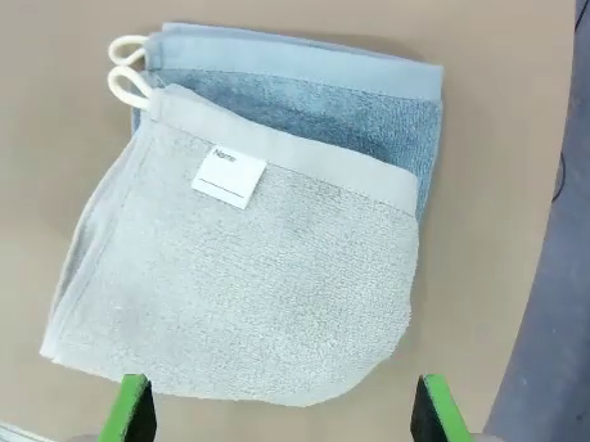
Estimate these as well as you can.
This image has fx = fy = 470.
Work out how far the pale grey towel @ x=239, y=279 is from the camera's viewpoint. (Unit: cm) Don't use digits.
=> twenty-two centimetres
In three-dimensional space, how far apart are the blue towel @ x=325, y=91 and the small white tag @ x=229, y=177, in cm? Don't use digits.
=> seven centimetres
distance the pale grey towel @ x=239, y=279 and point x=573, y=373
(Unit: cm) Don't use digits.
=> one hundred forty-two centimetres
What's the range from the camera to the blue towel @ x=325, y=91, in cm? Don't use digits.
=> twenty-four centimetres
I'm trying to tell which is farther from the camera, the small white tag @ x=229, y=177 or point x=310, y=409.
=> point x=310, y=409
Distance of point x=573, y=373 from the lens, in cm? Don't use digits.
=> one hundred twenty-two centimetres
